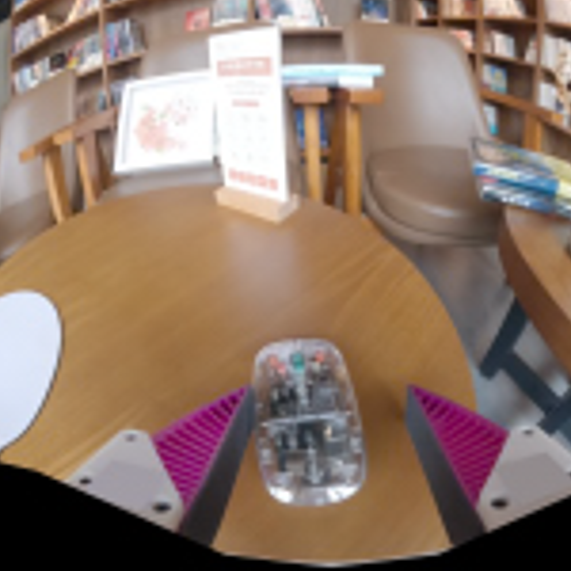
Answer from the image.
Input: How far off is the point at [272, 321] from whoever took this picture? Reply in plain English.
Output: The image puts the point at [272, 321] at a depth of 0.267 m.
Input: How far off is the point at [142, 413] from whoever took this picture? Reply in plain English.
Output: The image puts the point at [142, 413] at a depth of 0.207 m.
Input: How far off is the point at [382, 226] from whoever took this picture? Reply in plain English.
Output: The image puts the point at [382, 226] at a depth of 0.720 m.
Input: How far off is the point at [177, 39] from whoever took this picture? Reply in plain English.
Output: The image puts the point at [177, 39] at a depth of 0.791 m.
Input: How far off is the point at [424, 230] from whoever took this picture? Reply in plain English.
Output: The image puts the point at [424, 230] at a depth of 0.635 m.
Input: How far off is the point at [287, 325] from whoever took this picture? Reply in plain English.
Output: The image puts the point at [287, 325] at a depth of 0.262 m.
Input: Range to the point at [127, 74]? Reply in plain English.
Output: The distance between the lens and the point at [127, 74] is 1.648 m.
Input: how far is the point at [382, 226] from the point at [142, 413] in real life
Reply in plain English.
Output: The point at [142, 413] and the point at [382, 226] are 0.644 m apart.
